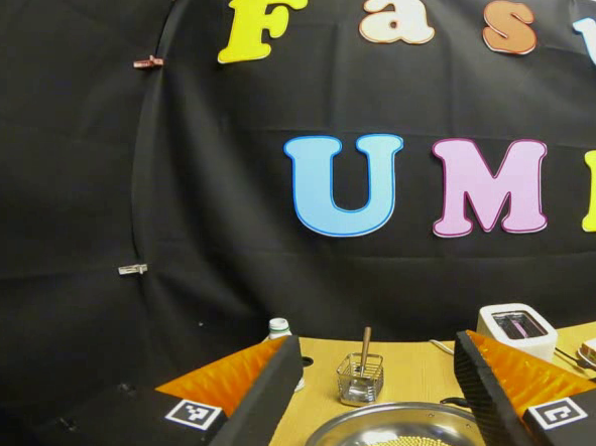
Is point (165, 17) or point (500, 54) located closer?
point (500, 54)

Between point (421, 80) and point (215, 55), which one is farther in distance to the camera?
point (215, 55)

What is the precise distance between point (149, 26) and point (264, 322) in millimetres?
1191

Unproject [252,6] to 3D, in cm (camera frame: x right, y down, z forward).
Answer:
(-22.5, -87.1, 92.7)

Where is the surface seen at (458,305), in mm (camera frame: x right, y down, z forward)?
(466, 298, 861)

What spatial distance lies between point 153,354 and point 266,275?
0.495 m

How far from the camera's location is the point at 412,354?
0.744 m

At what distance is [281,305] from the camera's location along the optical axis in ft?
3.141

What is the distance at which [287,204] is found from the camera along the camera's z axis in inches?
36.96

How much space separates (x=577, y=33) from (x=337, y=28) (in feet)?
3.119

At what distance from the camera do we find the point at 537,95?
74.7 centimetres

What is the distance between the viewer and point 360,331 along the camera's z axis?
3.048 ft

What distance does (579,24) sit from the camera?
65.3cm

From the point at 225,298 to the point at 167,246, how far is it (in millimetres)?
252

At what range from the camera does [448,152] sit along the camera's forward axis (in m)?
0.832

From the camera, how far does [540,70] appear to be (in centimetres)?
73.4

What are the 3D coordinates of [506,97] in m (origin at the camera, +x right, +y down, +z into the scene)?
(0.632, -0.443, 0.774)

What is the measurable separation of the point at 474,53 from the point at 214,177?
93.8 centimetres

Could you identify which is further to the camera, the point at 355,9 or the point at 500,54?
the point at 355,9

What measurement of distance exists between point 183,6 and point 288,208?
3.235 feet

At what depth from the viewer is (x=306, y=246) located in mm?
939
